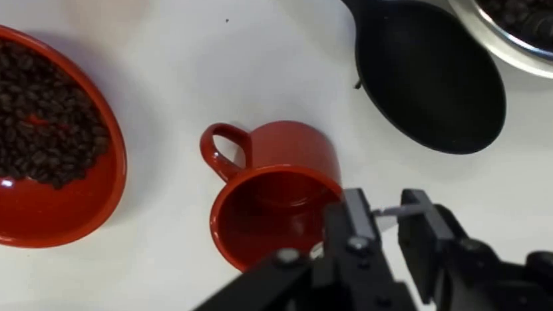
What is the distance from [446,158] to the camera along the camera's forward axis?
0.364 metres

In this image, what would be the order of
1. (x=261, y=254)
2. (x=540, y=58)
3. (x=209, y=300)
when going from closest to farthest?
(x=209, y=300), (x=540, y=58), (x=261, y=254)

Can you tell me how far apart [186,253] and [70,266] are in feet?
0.350

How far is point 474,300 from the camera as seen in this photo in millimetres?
104

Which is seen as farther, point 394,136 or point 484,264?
point 394,136

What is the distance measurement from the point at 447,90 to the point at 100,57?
9.19 inches

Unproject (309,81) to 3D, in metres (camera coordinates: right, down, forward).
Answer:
(0.023, -0.052, 0.342)

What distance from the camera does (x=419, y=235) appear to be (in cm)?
14.3

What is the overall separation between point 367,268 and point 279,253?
2.2 centimetres

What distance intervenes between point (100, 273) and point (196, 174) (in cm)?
14.4

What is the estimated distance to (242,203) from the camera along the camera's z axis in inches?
13.98

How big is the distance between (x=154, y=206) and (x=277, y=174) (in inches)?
4.34

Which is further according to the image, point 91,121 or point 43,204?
point 43,204

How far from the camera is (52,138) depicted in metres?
0.366

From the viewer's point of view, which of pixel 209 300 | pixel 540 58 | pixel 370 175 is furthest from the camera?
pixel 370 175

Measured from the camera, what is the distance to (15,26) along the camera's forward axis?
0.337 metres

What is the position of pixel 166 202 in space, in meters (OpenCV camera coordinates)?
(-0.090, 0.039, 0.399)

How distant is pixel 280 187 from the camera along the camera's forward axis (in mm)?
371

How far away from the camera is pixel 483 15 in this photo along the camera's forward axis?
27.0cm

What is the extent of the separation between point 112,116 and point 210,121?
7.6cm

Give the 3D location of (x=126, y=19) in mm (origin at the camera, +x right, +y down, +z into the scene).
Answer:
(-100, -90, 330)

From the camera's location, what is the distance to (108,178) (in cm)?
35.6

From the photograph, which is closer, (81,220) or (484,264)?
(484,264)
